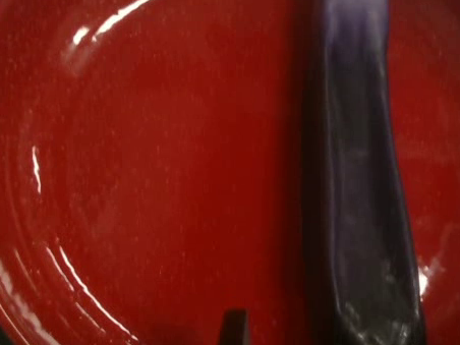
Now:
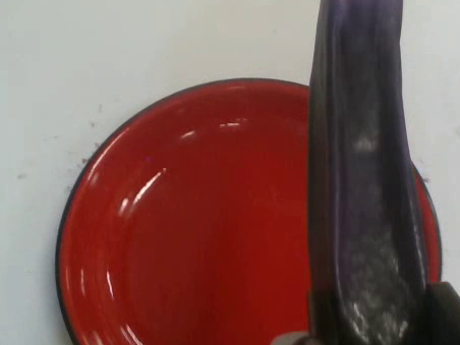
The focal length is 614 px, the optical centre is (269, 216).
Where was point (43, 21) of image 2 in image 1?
out of view
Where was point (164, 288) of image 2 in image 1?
[129, 194]
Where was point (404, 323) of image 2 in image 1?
moved
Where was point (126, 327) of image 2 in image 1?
[61, 252]
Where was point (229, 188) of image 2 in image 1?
[246, 43]
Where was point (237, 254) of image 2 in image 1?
[252, 150]
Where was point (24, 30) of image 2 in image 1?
out of view
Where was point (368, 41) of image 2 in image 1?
moved
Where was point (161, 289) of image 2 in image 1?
[124, 195]
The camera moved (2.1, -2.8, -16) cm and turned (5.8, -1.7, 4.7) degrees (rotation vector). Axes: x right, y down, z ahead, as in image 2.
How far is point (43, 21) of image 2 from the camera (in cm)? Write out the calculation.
Same point in image 1: out of view, so can't triangulate
Depth by eye: about 47.4 cm
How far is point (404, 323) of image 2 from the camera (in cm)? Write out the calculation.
Same point in image 1: it moved, so can't triangulate
Depth by eye: about 17.3 cm
